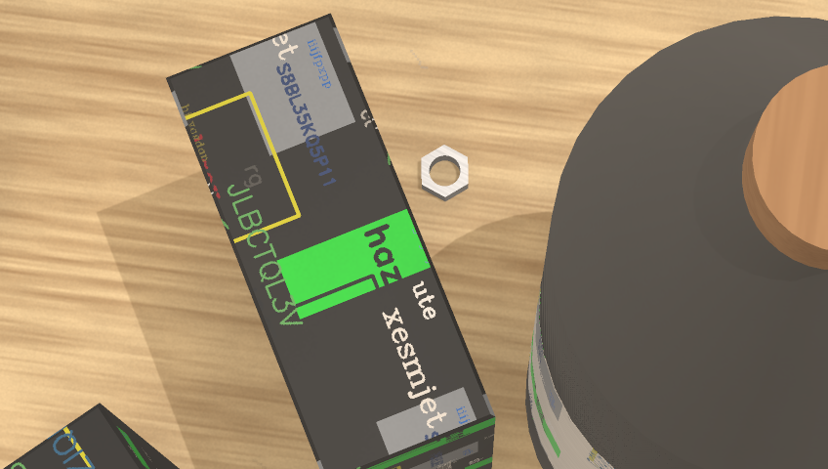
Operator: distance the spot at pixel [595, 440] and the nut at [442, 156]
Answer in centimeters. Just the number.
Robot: 19.2
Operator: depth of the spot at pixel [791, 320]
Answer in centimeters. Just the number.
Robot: 43.0
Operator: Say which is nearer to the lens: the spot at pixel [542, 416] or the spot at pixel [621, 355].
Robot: spot at pixel [621, 355]
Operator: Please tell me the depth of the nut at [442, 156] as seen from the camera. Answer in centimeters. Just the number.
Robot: 71.3
